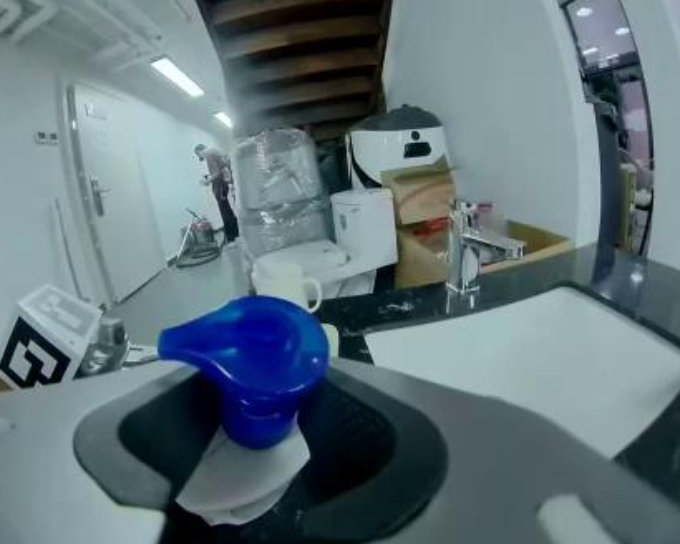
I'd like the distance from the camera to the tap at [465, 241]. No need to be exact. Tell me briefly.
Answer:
0.4 m.
